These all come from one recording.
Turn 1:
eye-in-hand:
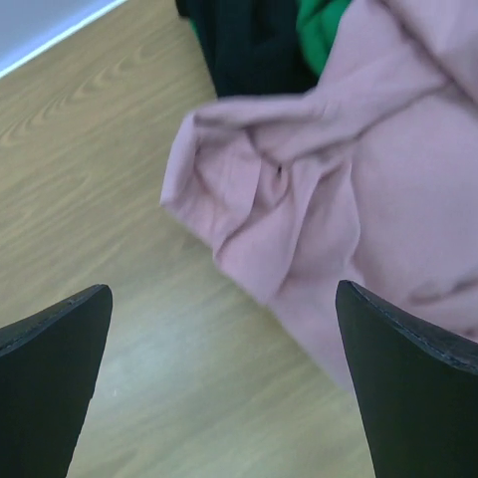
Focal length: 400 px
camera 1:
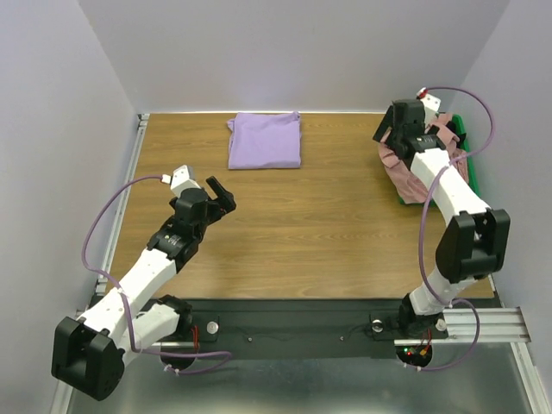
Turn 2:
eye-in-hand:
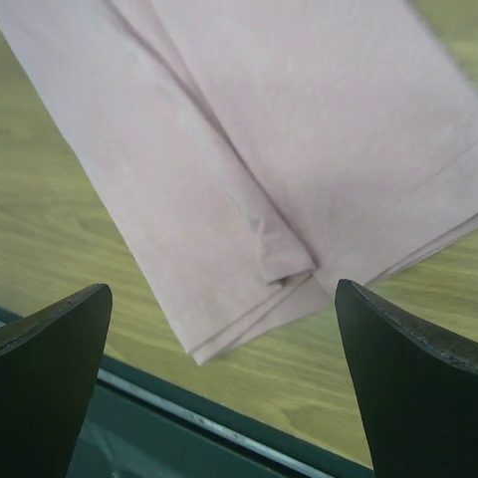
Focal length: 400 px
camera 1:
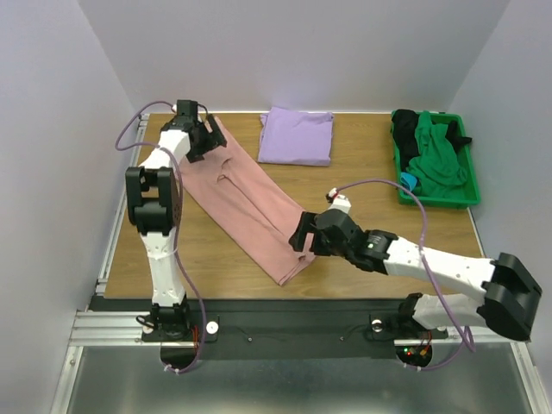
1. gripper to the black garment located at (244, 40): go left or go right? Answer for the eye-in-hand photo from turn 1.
right
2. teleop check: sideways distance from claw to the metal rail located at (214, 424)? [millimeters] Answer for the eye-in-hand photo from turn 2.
left 11
